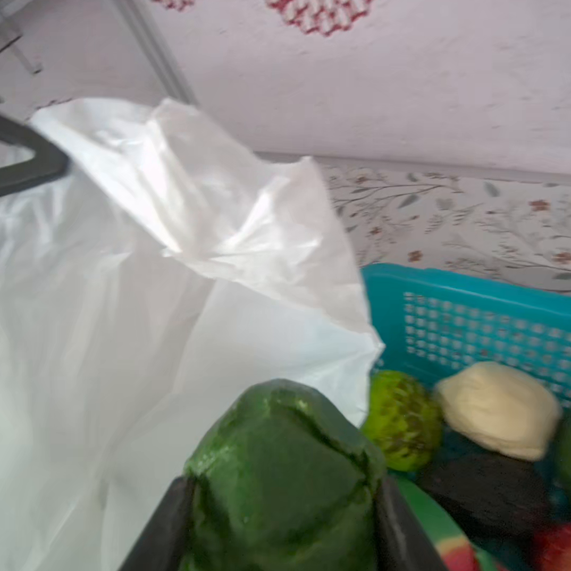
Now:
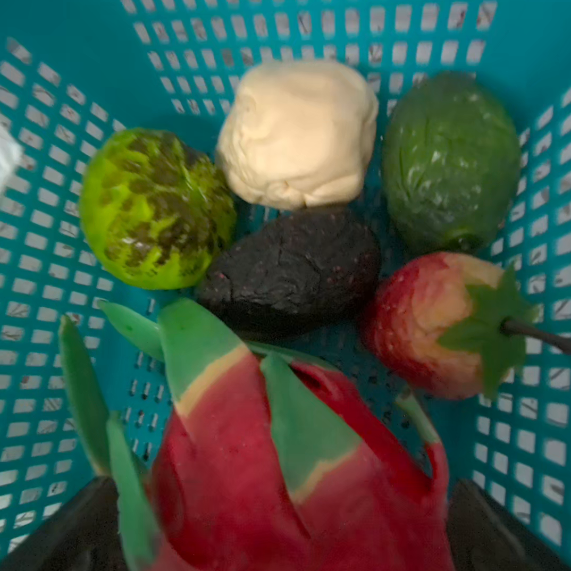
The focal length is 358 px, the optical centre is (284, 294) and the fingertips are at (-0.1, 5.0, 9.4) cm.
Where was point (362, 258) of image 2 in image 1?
[539, 506]
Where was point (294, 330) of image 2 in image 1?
[482, 534]
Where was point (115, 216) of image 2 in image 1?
[386, 423]
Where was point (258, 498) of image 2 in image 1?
out of view
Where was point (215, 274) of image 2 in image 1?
[435, 476]
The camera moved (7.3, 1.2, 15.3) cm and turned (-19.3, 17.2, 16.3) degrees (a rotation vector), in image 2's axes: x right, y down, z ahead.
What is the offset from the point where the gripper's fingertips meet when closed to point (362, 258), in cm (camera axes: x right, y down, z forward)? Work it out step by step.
In image 1: (539, 506)
Lens distortion: small
With the camera's turn undone = (539, 506) rotated by (19.3, -17.2, -16.3) degrees = (410, 302)
Shift in x = 410 - 362 = 48 px
Pixels from centre = 410 - 284 = 126 px
Depth = (focal length * move right - pixels from centre * move ahead) / shift = (358 * 7.3 - 126 * 15.3) / 48 = (2613.4 - 1927.8) / 48 = 685.6 / 48 = 14.3 cm
Right of the camera = (x - centre x) * depth / focal length = (362 - 284) * 14.3 / 358 = 3.1 cm
Down from the camera = (y - centre y) * depth / focal length = (258 - 294) * 14.3 / 358 = -1.4 cm
Offset = (right, down, depth) - fingertips = (3.1, -1.4, 14.3) - (-0.1, 5.0, 9.4) = (3.2, -6.4, 4.9) cm
Would the fingertips close on that exact spot? no
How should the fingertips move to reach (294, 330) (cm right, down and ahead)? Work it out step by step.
In image 1: (482, 534)
Lens distortion: small
With the camera's turn undone = (482, 534) rotated by (19.3, -17.2, -16.3) degrees = (375, 336)
Shift in x = 375 - 294 = 81 px
Pixels from centre = 375 - 284 = 91 px
Depth = (focal length * move right - pixels from centre * move ahead) / shift = (358 * 7.3 - 91 * 15.3) / 81 = (2613.4 - 1392.3) / 81 = 1221.1 / 81 = 15.1 cm
Right of the camera = (x - centre x) * depth / focal length = (294 - 284) * 15.1 / 358 = 0.4 cm
Down from the camera = (y - centre y) * depth / focal length = (330 - 294) * 15.1 / 358 = 1.5 cm
Offset = (right, down, depth) - fingertips = (0.4, 1.5, 15.1) - (-0.1, 5.0, 9.4) = (0.5, -3.5, 5.7) cm
Would the fingertips close on that exact spot? no
